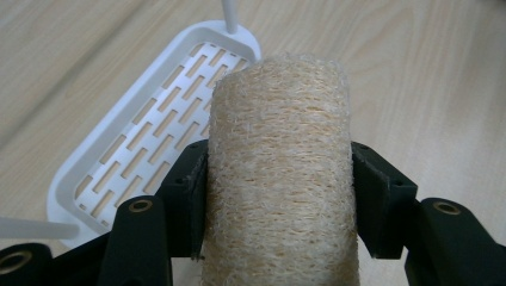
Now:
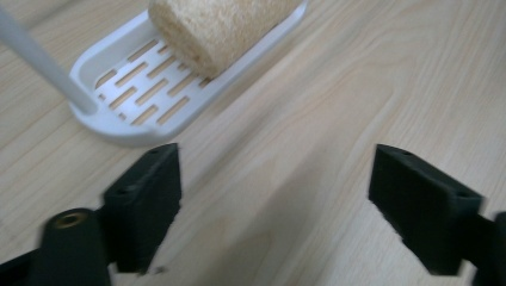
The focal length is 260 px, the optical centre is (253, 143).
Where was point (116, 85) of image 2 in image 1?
[94, 190]
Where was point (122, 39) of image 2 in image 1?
[90, 148]
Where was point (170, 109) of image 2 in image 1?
hidden
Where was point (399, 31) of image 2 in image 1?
[355, 76]
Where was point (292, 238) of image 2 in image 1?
out of view
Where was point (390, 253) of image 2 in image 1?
out of view
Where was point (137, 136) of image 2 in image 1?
hidden
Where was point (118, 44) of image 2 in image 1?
[88, 153]
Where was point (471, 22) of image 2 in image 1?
[424, 51]
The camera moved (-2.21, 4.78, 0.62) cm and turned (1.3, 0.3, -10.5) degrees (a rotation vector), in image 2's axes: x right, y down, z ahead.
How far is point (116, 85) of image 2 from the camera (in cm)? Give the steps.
In image 1: (94, 190)
Lens distortion: small
Corrected for the turn = (94, 190) rotated by (-1.3, -0.3, 10.5) degrees = (85, 166)
Disparity in y = 166 - 85 = 81 px
Pixels from centre = 166 - 143 = 23 px
Depth = (focal length * move down - pixels from centre * move ahead) / disparity = (260 * 4.78 - 23 * 0.62) / 81 = (1242.8 - 14.26) / 81 = 1228.54 / 81 = 15.2 cm
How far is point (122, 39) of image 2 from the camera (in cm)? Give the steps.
In image 1: (90, 148)
Lens distortion: small
Corrected for the turn = (90, 148) rotated by (-1.3, -0.3, 10.5) degrees = (89, 124)
Disparity in y = 124 - 39 = 85 px
Pixels from centre = 124 - 143 = -19 px
Depth = (focal length * move down - pixels from centre * move ahead) / disparity = (260 * 4.78 - (-19) * 0.62) / 85 = (1242.8 - (-11.78)) / 85 = 1254.58 / 85 = 14.8 cm
